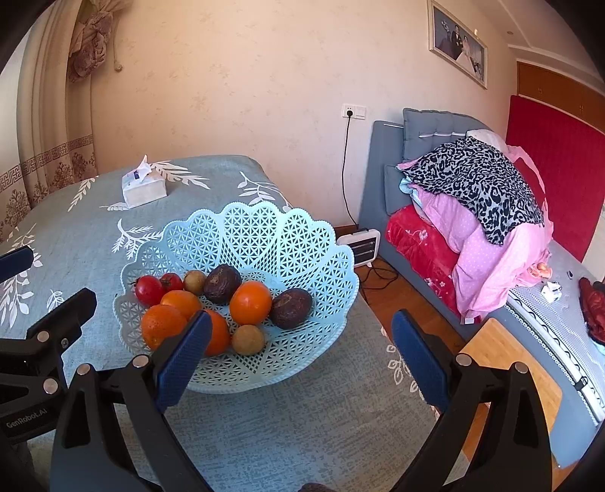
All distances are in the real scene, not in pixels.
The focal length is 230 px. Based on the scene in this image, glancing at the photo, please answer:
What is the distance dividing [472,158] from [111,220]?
5.215 ft

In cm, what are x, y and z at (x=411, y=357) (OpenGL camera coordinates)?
(4.8, -4.6, -8.3)

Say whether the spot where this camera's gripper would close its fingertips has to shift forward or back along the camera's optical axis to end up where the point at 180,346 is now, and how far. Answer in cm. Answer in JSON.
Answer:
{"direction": "back", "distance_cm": 5.2}

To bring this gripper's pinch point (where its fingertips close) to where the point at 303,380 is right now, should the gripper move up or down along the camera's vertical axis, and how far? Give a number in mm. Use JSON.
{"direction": "down", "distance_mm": 62}

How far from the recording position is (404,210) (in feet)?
4.325

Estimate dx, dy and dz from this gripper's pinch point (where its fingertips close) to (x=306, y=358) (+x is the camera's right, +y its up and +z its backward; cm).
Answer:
(0.3, -2.9, 0.1)

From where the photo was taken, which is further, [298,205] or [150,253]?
[298,205]

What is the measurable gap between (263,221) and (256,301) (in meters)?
0.117

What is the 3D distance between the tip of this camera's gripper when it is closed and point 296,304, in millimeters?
60

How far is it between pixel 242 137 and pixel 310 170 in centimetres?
46.4

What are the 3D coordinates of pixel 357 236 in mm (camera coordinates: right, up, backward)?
(338, 69, -1324)

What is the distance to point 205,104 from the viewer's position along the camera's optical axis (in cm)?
95.8

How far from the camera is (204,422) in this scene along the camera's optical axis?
0.119 meters

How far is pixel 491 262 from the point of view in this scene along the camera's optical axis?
77.4 cm

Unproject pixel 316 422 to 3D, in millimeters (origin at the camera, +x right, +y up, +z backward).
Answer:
(11, -118, -126)

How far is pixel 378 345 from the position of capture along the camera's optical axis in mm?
186

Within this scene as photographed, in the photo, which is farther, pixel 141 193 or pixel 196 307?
pixel 141 193

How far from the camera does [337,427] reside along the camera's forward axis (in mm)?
123

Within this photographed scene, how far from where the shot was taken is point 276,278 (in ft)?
0.816

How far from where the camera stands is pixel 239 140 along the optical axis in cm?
113.3

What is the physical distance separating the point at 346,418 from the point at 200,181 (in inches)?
20.57

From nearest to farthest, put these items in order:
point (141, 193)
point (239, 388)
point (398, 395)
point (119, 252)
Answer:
point (239, 388) → point (398, 395) → point (119, 252) → point (141, 193)

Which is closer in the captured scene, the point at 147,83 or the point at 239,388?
the point at 239,388

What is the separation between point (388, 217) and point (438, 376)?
1480 mm

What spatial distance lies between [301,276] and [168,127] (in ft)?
3.852

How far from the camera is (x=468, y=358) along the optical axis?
6.2 centimetres

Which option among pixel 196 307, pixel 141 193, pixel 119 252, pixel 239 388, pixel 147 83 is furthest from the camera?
pixel 147 83
